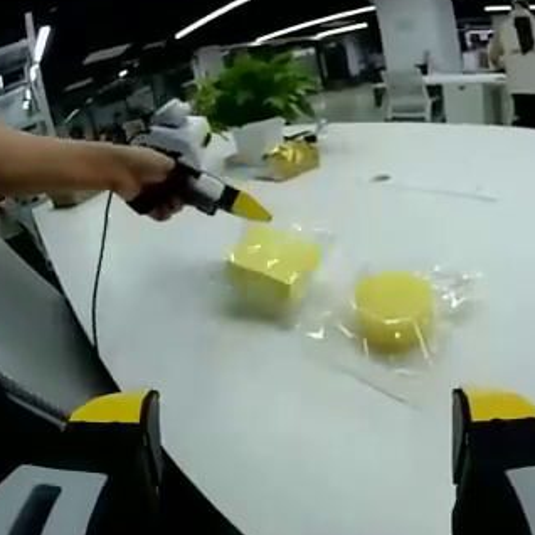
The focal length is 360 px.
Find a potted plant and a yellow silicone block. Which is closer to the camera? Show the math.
Potted plant: at (261, 93), depth: about 89.8 cm
Yellow silicone block: at (392, 301), depth: about 30.7 cm
Depths: 30.7 < 89.8
Closer: yellow silicone block
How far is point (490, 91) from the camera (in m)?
2.731
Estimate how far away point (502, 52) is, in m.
2.169
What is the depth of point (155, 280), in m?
0.515
